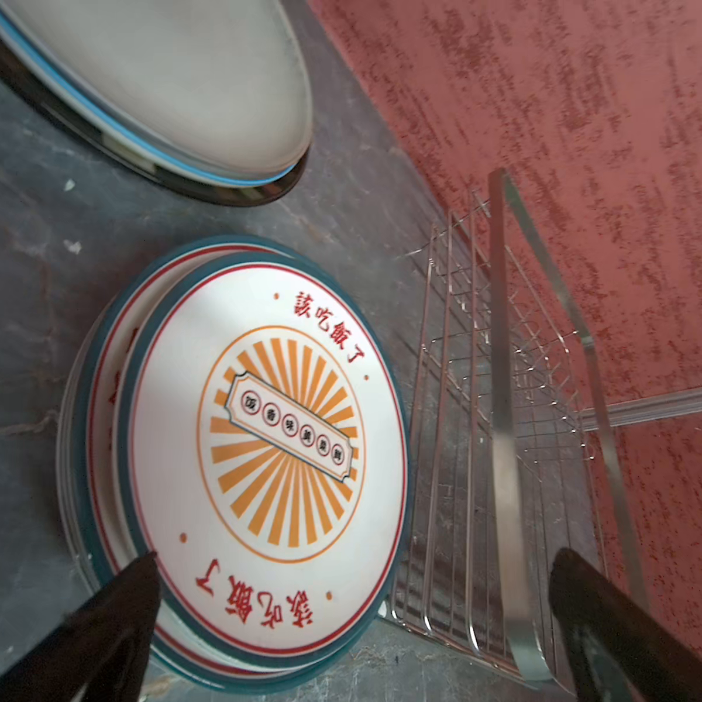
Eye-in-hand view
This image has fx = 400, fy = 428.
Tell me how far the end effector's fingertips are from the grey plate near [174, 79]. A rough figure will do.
Distance is 243 mm.
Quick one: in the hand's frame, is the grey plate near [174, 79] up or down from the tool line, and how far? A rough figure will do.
You'd move 114 mm up.
